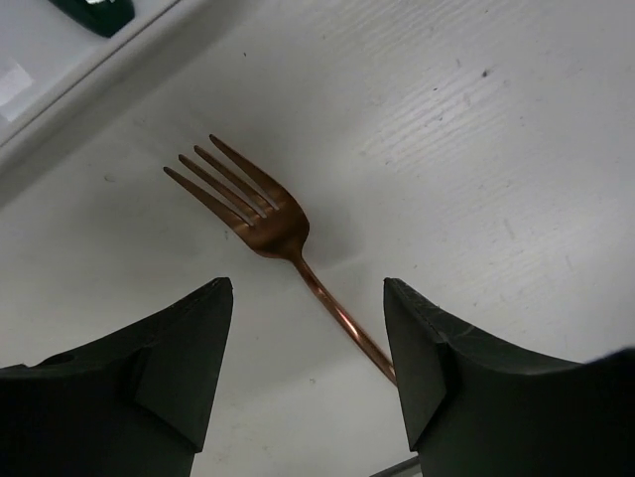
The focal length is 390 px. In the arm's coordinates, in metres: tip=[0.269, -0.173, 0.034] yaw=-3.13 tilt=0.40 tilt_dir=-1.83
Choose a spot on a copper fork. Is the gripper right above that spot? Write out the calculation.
Copper fork: at (272, 223)
Going straight down, the gripper lands at: (301, 262)
Error right in the image ≈ -0.011 m
Error up in the image ≈ 0.020 m
Image right, in the arm's axes = (cos(yaw), sin(yaw)) = (cos(-3.13), sin(-3.13)) = (-1.000, -0.012)
Image up, in the arm's axes = (-sin(yaw), cos(yaw)) = (0.012, -1.000)
Move = error right × image right + error up × image up = -0.011 × (-1.000, -0.012) + 0.020 × (0.012, -1.000) = (0.011, -0.020) m
Target = tip + move = (0.269, -0.173) + (0.011, -0.020) = (0.280, -0.193) m
Length of the move = √(0.011² + (-0.020)²) = 0.023 m
Lined up (within 0.02 m)? 0.023 ≥ 0.02, so no
